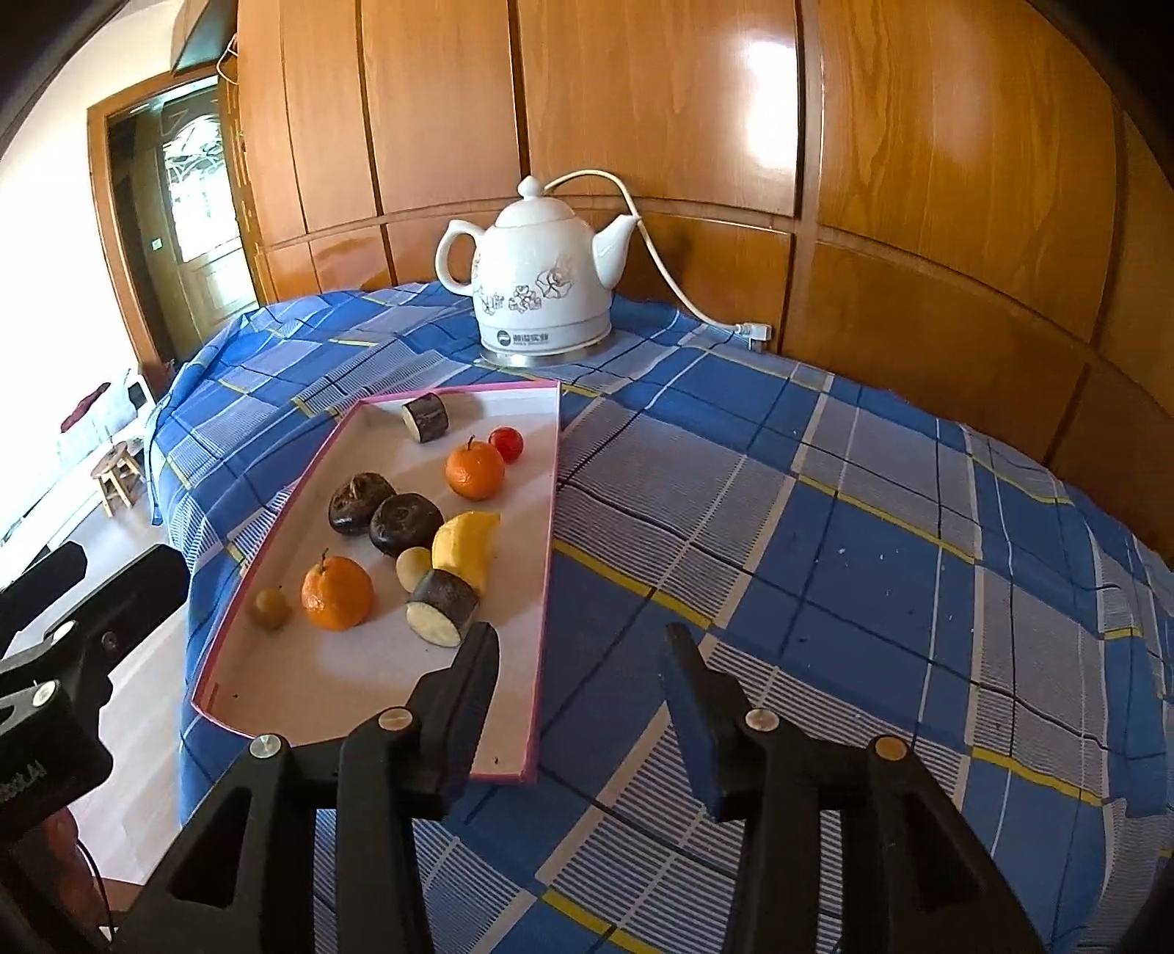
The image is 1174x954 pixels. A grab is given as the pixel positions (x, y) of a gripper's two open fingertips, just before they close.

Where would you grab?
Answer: [[303, 638], [389, 573]]

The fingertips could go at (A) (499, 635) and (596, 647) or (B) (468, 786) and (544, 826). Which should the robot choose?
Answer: A

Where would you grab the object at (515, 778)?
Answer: [[519, 655], [573, 663]]

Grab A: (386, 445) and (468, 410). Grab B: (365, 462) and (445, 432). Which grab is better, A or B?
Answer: A

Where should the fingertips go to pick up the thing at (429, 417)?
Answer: [[395, 435], [459, 416]]

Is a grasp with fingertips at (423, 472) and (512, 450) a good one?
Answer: No

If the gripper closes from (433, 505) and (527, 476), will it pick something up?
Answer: Yes

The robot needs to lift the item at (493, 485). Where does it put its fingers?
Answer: [[432, 470], [518, 511]]

